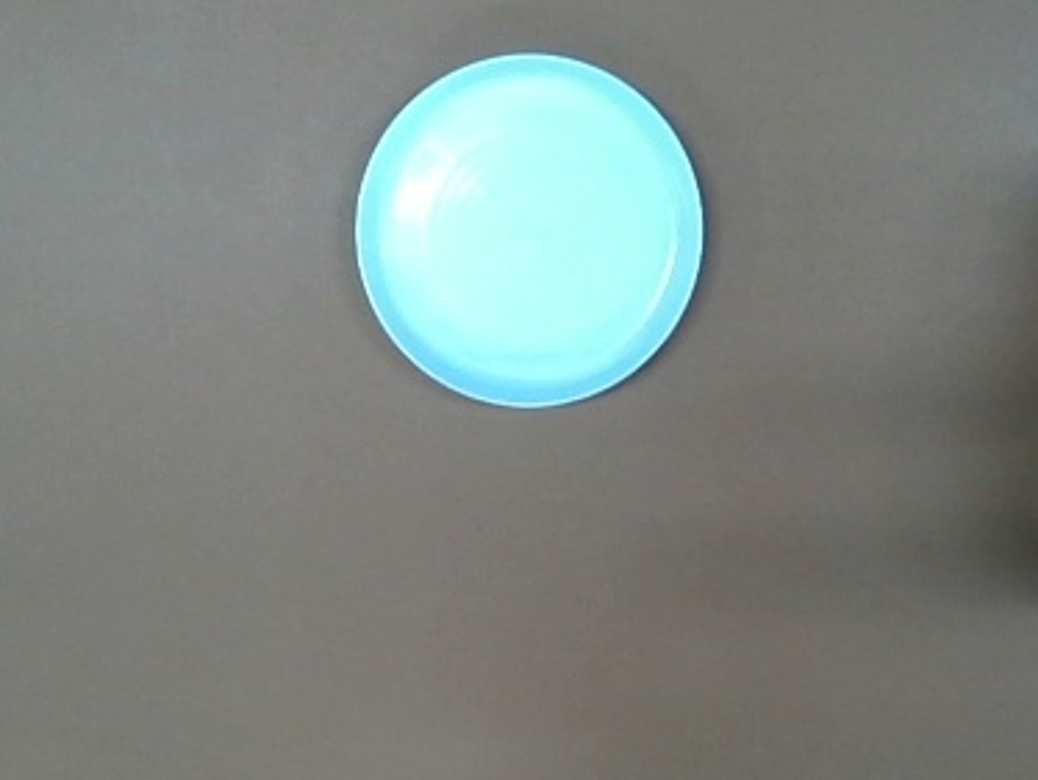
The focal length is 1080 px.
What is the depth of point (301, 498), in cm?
62.2
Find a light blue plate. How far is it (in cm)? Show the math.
Location: (531, 198)
Edges: (528, 56), (528, 406)
Size in the image = 406 - 56 = 350 px
Physical size: about 18.5 cm
Distance from the camera = focal length * physical size / size in the image = 1080 * 18.5 / 350 = 57.1 cm
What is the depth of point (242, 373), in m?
0.611
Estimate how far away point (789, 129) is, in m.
0.576
